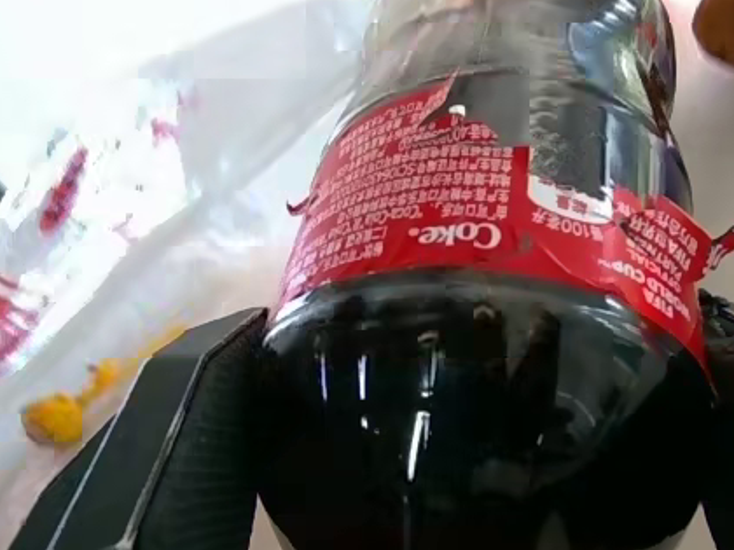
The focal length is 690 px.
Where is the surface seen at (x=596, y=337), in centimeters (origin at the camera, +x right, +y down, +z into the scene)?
(2.3, 0.6, 6.8)

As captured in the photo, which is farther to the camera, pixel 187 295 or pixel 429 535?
pixel 187 295

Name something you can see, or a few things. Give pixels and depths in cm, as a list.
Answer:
- bottle (490, 290): 6.9 cm

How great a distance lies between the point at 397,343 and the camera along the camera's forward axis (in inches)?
2.73

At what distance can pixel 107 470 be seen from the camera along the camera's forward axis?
0.208 ft

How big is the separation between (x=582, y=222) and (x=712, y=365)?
24 mm

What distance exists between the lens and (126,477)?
6.2 centimetres

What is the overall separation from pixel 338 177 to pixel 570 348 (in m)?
0.040

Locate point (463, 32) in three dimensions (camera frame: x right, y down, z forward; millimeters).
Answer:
(14, -36, 101)

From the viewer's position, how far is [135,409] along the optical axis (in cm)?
7.0

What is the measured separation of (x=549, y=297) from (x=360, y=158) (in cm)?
3.3

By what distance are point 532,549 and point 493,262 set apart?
0.029 m

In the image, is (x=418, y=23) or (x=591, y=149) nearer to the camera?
(x=591, y=149)

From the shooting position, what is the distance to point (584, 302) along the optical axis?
0.226 ft

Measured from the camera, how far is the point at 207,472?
7.1cm

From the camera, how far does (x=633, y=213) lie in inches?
3.09

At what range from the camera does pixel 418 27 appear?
110 mm

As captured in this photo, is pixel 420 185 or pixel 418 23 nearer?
pixel 420 185
